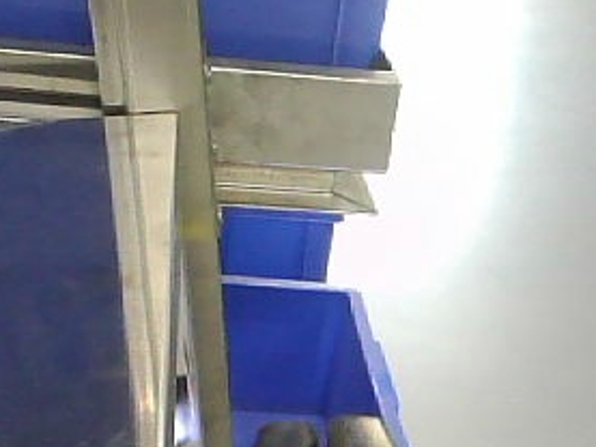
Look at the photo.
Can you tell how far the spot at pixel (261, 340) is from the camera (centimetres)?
128.2 cm
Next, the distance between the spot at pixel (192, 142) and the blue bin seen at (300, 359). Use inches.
26.2 in
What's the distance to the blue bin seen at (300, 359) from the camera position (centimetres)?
129.4 cm
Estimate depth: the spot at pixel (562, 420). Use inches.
64.0 in
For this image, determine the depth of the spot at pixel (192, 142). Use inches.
26.4 in
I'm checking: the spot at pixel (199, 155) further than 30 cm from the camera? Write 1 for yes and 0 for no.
1
